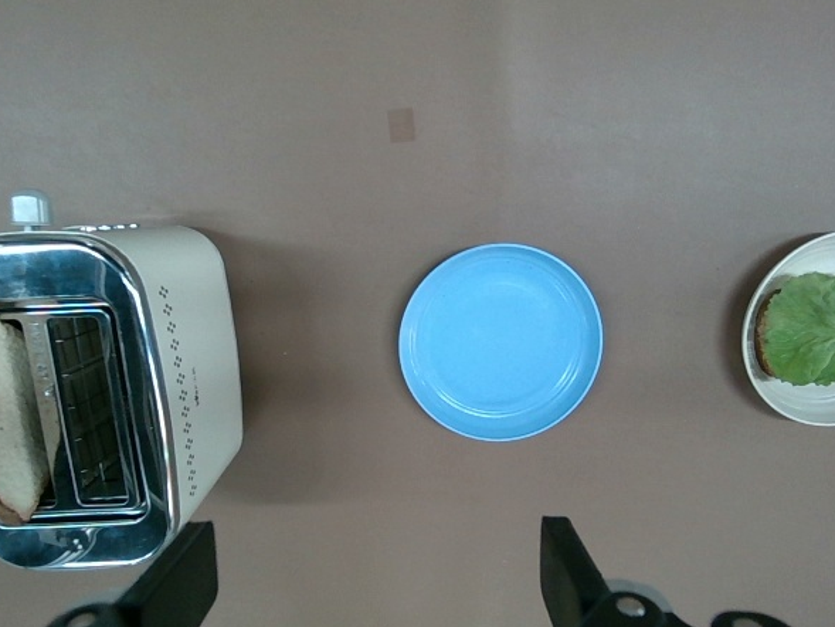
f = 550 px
Input: Pushing the toaster from its right side in the image, would it travel toward the middle or the edge of the photo?
Output: the edge
Input: Does moving the toaster to the image centre require decreasing its x-coordinate?
Output: no
